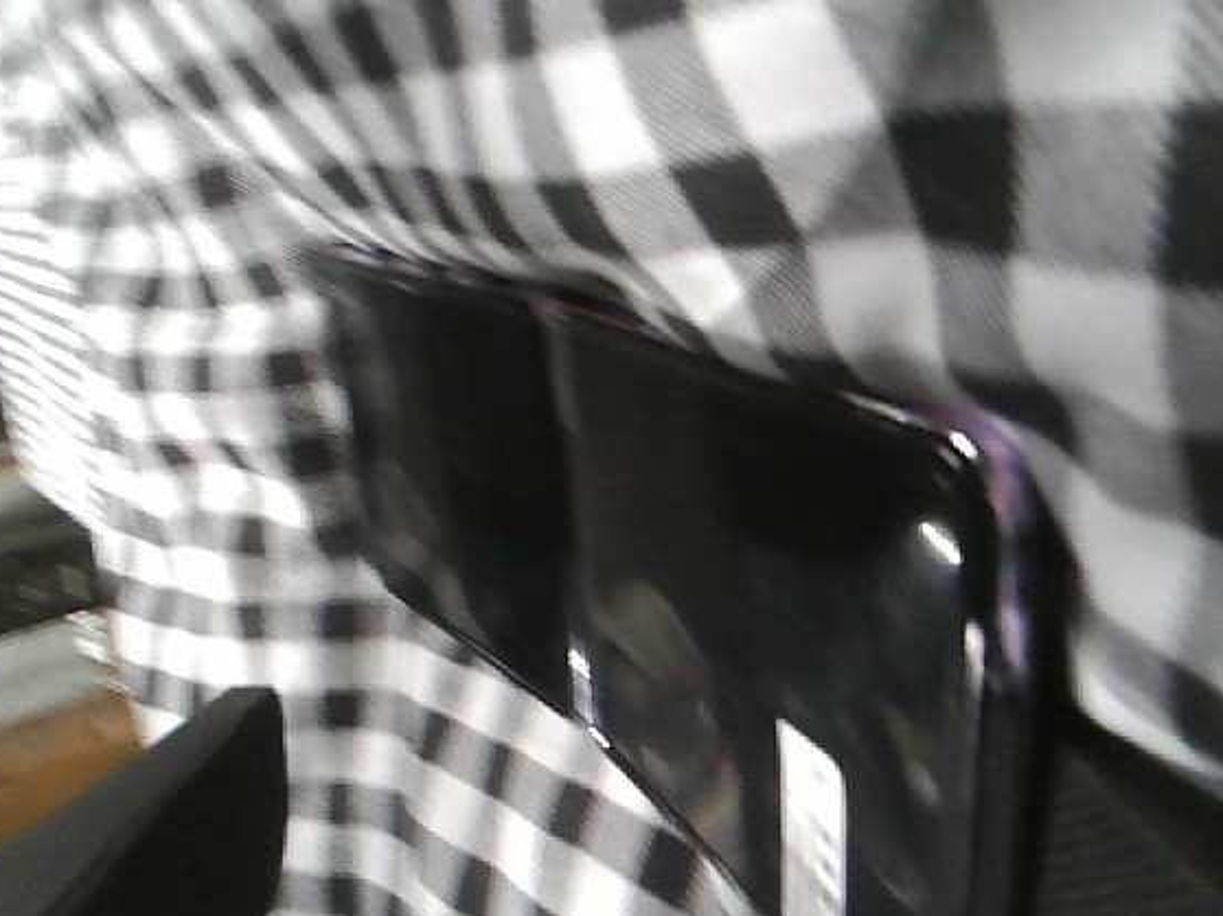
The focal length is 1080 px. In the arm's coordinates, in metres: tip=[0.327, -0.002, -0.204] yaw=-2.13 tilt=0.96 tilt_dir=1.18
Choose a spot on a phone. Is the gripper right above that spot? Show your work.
Phone: at (678, 592)
Spot straight below the gripper: (745, 709)
Gap right in the image ~ -0.016 m
Gap up in the image ~ 0.008 m
Image right, in the arm's axes = (cos(yaw), sin(yaw)) = (cos(-2.13), sin(-2.13)) = (-0.531, -0.848)
Image up, in the arm's axes = (-sin(yaw), cos(yaw)) = (0.848, -0.531)
Move = gap right * image right + gap up * image up = -0.016 * (-0.531, -0.848) + 0.008 * (0.848, -0.531) = (0.015, 0.009) m
Goal = tip + move = (0.327, -0.002) + (0.015, 0.009) = (0.342, 0.007) m
Distance to move = sqrt(0.015**2 + 0.009**2) = 0.017 m
Lined up (within 0.02 m)? 0.017 < 0.02, so yes
